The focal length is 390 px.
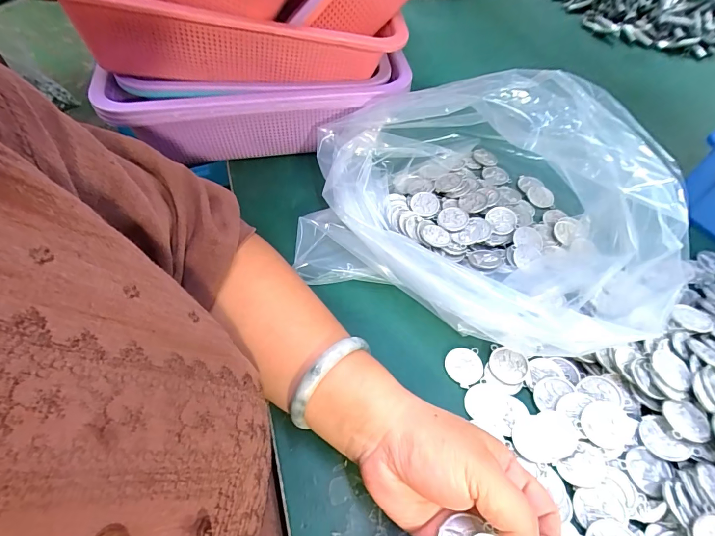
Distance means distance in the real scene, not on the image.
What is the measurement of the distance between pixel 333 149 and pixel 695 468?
373 millimetres

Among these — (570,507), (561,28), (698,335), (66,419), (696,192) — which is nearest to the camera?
(66,419)

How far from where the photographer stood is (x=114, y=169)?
0.635ft

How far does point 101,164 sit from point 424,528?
25.9 centimetres

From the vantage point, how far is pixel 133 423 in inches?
6.05

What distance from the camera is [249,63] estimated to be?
1.138ft

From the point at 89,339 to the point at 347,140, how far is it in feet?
0.988

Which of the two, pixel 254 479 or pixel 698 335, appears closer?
pixel 254 479

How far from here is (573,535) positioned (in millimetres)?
239

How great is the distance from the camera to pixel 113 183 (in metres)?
0.195

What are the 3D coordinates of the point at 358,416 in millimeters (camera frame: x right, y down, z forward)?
(1, 85, 222)

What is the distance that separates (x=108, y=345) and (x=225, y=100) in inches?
10.37

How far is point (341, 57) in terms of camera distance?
354mm

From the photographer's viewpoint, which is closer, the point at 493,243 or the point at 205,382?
the point at 205,382

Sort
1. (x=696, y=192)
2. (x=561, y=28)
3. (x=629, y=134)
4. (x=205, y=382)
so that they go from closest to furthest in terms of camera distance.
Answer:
(x=205, y=382)
(x=629, y=134)
(x=696, y=192)
(x=561, y=28)

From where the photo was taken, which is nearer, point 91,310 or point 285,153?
point 91,310

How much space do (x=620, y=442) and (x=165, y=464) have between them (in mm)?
277

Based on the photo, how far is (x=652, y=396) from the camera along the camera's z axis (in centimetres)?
26.7

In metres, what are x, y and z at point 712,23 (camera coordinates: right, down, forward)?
(0.593, -0.409, 0.645)

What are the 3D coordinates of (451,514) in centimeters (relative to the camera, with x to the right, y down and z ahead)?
(5.4, 14.0, 22.0)

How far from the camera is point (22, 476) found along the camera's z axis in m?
0.123

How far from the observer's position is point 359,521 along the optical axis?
244 mm

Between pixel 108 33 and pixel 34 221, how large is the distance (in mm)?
244
